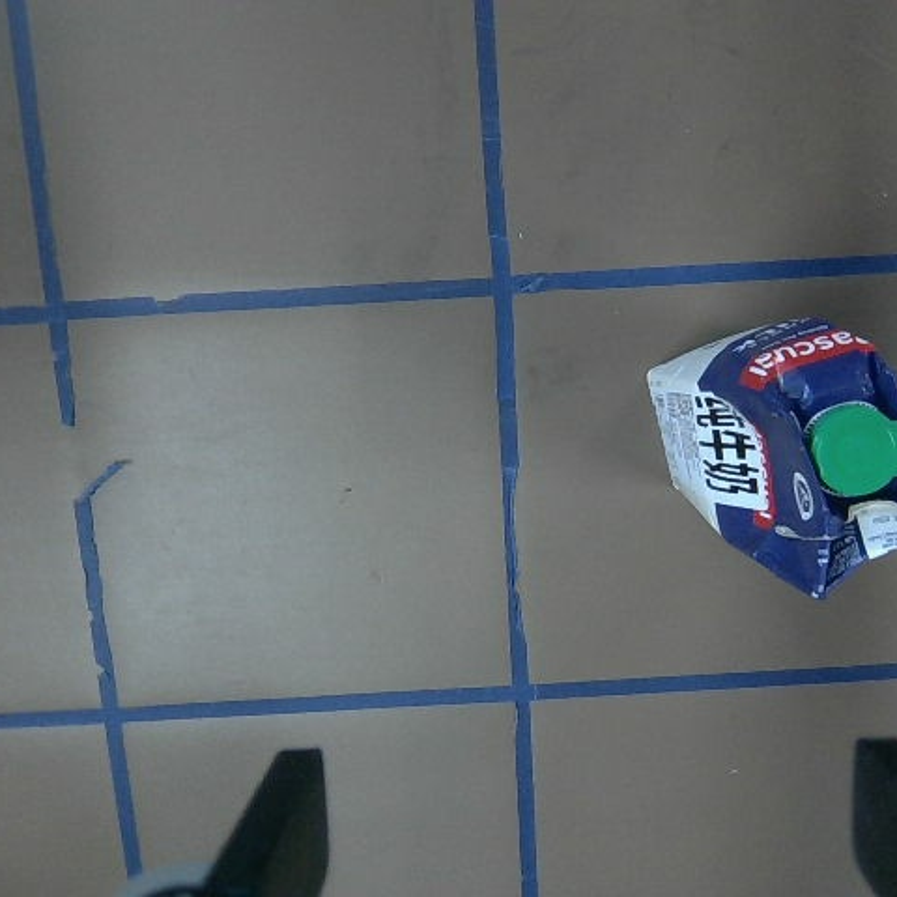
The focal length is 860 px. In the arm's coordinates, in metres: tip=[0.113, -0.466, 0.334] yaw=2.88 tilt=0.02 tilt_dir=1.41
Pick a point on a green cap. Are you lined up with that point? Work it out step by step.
Green cap: at (862, 449)
Going straight down, the gripper lands at: (541, 482)
Gap right in the image ≈ 0.106 m
Gap up in the image ≈ 0.041 m
Image right, in the arm's axes = (cos(yaw), sin(yaw)) = (cos(2.88), sin(2.88)) = (-0.966, 0.259)
Image up, in the arm's axes = (-sin(yaw), cos(yaw)) = (-0.259, -0.966)
Move = gap right · image right + gap up · image up = 0.106 · (-0.966, 0.259) + 0.041 · (-0.259, -0.966) = (-0.113, -0.012) m
Goal = tip + move = (0.113, -0.466) + (-0.113, -0.012) = (0.000, -0.478) m
Length of the move = √((-0.113)² + (-0.012)²) = 0.114 m
Lined up (within 0.02 m)? 0.114 ≥ 0.02, so no
